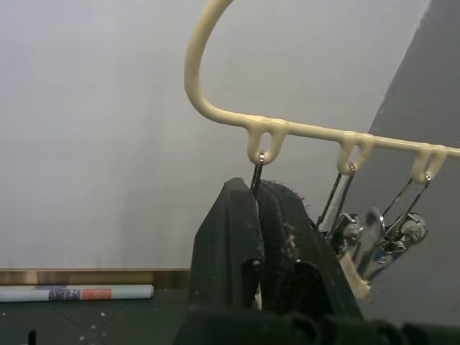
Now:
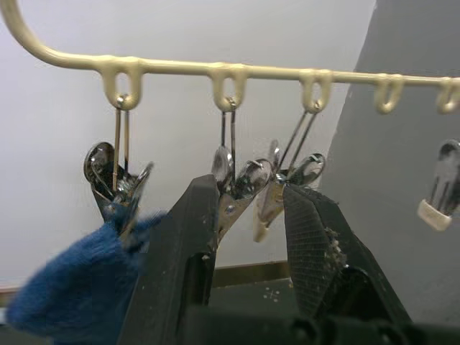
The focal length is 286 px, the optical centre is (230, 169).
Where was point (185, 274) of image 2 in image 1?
on the gripper
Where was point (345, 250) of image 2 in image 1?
on the gripper
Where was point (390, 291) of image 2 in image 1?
on the gripper
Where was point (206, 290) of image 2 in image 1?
on the gripper
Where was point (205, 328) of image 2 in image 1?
on the gripper
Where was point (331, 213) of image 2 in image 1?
on the gripper
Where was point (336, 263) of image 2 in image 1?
on the gripper
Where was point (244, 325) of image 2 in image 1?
on the gripper
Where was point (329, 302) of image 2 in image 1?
on the gripper
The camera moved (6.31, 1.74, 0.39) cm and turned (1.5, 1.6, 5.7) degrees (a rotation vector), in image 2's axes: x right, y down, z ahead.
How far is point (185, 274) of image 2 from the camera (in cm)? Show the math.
In image 1: it moves with the camera, so can't triangulate
Depth ≈ 6.0 cm
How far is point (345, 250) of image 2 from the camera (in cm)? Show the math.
In image 1: it moves with the camera, so can't triangulate
Depth ≈ 6.7 cm
